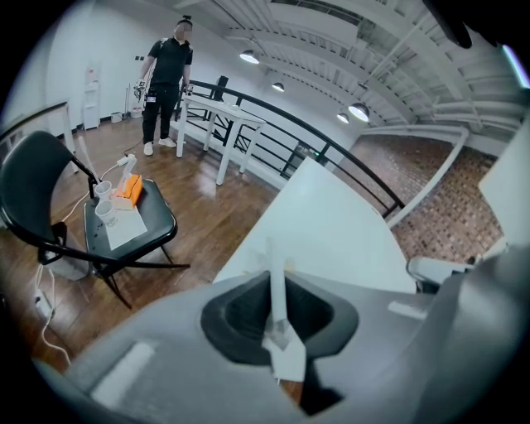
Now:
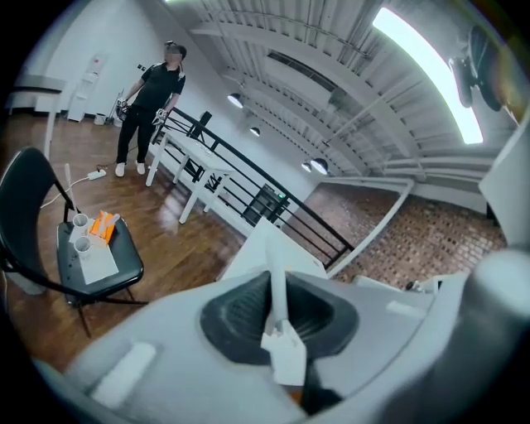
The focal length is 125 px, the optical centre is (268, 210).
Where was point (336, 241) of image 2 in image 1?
[386, 196]
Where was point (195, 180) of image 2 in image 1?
[225, 143]
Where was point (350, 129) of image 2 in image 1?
[389, 67]
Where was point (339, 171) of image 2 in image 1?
[381, 121]
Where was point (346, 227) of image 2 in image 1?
[395, 182]
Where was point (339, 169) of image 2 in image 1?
[380, 118]
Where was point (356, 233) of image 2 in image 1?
[406, 189]
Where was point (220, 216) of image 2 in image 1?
[257, 176]
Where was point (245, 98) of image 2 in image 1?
[259, 55]
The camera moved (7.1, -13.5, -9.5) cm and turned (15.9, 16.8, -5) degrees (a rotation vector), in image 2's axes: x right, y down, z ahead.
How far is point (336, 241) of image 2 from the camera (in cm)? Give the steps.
Same point in image 1: (386, 196)
Lens distortion: too large to triangulate
Depth by eye ≈ 240.8 cm
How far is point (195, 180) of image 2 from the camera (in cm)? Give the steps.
Same point in image 1: (225, 143)
Lens distortion: too large to triangulate
Depth by eye ≈ 178.5 cm
